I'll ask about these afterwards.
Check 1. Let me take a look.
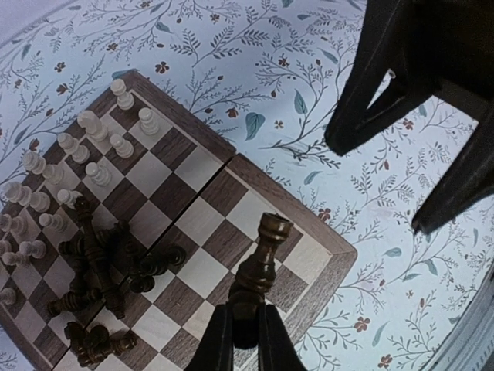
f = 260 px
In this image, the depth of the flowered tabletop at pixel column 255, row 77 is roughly 28.0 centimeters.
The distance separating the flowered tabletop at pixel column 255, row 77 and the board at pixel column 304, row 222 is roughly 16.9 centimeters.
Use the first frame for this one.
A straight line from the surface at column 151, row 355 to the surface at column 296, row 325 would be 12.3 centimeters long.
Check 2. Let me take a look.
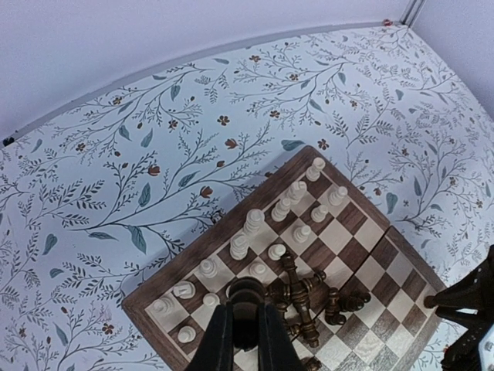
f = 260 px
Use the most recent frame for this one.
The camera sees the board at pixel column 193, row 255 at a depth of 25.8 centimeters.
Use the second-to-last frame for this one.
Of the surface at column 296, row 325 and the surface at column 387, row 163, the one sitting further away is the surface at column 387, row 163.
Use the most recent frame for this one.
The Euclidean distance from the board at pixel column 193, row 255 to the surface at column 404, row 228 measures 27.3 centimeters.
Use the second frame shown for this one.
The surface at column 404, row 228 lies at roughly 30.9 centimeters from the camera.
